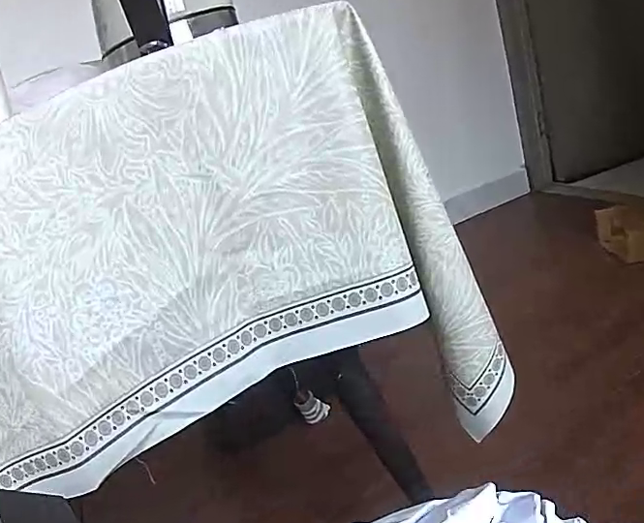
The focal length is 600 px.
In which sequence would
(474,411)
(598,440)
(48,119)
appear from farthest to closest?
(598,440)
(474,411)
(48,119)

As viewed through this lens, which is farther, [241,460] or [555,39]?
[555,39]

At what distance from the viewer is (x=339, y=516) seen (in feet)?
3.024

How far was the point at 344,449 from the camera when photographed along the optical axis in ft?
3.572

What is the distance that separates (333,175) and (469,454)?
66.9 centimetres

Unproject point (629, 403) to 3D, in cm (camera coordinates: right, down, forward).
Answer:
(54.7, 24.0, 93.7)

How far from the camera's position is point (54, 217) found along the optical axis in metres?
0.404

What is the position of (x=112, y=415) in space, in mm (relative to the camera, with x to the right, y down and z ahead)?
(-167, 109, 436)

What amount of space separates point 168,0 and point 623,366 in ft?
3.314

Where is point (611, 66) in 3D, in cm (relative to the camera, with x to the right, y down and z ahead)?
(115.3, -90.0, 224.5)

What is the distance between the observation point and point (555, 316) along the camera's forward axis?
1.307 m

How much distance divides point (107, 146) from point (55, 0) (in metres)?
1.334

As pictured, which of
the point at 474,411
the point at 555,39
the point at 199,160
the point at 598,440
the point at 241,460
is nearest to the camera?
the point at 199,160

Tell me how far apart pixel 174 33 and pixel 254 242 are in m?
0.242

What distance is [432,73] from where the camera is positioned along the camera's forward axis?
1.981m

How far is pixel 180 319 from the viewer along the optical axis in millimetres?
461

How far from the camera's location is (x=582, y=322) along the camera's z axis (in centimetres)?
124.0

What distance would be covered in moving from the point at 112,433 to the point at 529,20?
215.4 cm

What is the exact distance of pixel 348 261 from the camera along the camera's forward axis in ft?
1.595

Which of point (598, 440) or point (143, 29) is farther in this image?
point (598, 440)

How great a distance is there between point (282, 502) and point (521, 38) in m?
1.856

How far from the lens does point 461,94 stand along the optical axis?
2050 millimetres

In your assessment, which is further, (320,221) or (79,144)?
(320,221)
